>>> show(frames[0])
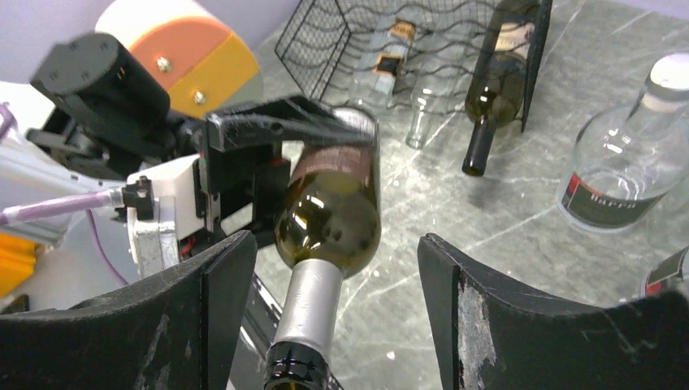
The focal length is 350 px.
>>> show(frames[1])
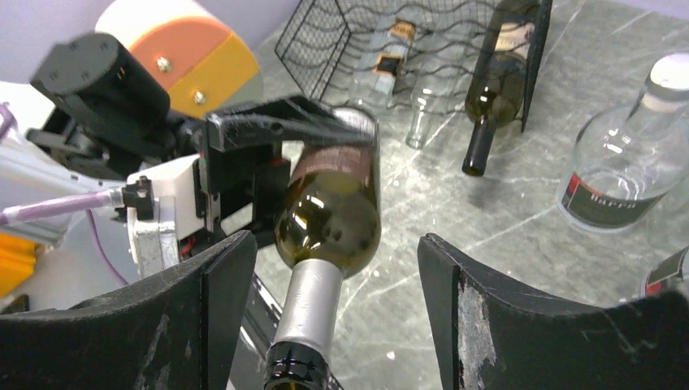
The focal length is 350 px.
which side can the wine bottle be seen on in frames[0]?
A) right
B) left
A
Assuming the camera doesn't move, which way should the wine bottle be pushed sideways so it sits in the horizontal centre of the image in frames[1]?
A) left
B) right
A
